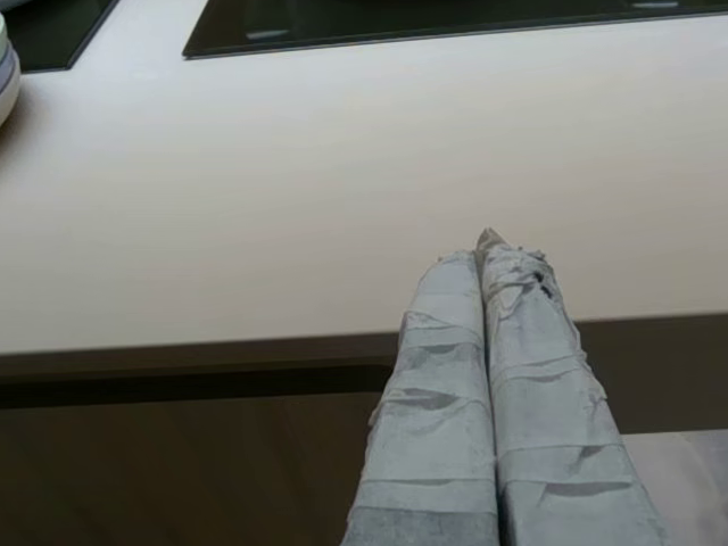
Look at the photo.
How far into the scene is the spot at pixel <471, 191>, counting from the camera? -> Its depth is about 356 millimetres.
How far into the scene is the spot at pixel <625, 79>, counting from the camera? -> Its depth is about 414 millimetres.
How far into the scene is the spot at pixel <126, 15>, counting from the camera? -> Its depth is about 582 millimetres.
